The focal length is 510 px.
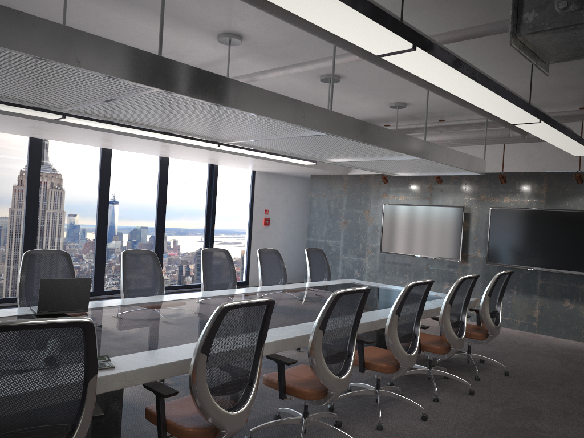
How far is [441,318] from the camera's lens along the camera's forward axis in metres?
4.69

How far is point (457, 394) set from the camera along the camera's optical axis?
4818 millimetres

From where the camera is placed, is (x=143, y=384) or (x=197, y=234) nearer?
(x=143, y=384)

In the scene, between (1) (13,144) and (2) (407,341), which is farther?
(1) (13,144)

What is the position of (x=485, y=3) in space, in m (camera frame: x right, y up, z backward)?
(1.51, 1.68, -3.94)

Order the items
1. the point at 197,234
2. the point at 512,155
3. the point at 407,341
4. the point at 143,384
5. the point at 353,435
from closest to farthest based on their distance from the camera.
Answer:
the point at 143,384, the point at 353,435, the point at 407,341, the point at 512,155, the point at 197,234

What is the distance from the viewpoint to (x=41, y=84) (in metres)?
3.08

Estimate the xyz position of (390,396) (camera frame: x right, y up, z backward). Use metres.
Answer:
(0.83, -1.49, -4.26)

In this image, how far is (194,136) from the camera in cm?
477

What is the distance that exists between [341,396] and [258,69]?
3.87 m

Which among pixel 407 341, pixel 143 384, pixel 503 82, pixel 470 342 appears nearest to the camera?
pixel 143 384

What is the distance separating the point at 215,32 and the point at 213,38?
0.19m

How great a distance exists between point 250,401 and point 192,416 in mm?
345

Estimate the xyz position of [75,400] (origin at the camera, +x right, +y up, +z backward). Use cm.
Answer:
(-92, -77, -216)

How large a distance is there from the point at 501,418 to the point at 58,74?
4.22 meters

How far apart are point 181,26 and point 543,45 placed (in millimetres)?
3261

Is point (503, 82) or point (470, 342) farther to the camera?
point (503, 82)

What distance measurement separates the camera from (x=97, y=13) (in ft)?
15.2

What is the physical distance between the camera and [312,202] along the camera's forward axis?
36.3 feet

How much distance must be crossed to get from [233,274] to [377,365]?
8.35 ft

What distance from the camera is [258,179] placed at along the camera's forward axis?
1116 cm

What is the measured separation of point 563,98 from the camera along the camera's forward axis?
6.62 meters

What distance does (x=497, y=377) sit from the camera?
545cm
